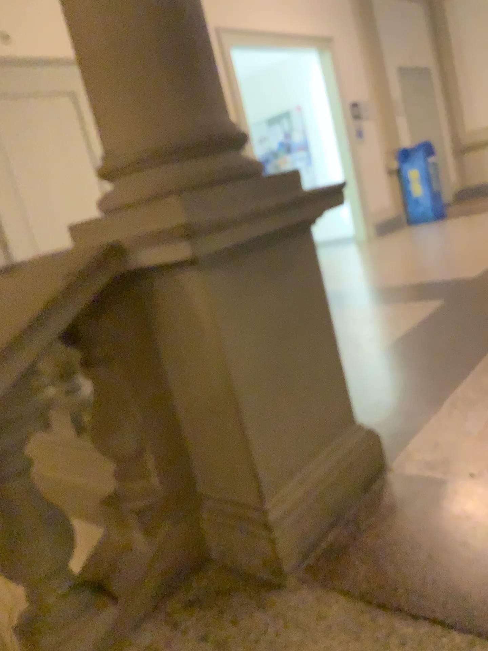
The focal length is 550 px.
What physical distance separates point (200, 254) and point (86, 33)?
62cm

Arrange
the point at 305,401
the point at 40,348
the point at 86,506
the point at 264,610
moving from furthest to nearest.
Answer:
the point at 86,506 → the point at 305,401 → the point at 264,610 → the point at 40,348

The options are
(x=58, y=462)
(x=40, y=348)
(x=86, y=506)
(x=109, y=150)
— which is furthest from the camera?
(x=58, y=462)

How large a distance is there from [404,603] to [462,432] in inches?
30.3

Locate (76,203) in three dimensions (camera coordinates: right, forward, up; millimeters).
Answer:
(-1270, 4234, 876)

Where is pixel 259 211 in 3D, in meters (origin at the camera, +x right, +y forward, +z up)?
(0.04, 1.33, 0.26)

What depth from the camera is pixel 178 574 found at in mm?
1458

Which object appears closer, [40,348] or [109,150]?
[40,348]

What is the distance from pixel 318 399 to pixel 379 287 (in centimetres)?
288

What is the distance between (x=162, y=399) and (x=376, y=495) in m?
0.70

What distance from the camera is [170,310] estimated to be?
4.57 feet

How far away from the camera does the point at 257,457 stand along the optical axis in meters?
1.38

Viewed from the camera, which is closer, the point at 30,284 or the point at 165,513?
the point at 30,284

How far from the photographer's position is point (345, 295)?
427 cm

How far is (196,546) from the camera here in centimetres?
151

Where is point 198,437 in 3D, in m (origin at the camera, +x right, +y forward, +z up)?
(-0.12, 1.48, -0.32)

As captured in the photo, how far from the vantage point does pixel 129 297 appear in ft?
4.59

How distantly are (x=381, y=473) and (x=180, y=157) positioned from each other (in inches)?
44.6

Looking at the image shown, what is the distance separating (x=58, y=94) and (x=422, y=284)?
9.98 feet

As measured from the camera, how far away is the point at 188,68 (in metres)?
1.36

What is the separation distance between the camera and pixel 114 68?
134 cm

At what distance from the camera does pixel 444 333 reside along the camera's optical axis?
2877 mm

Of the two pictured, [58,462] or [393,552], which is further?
[58,462]
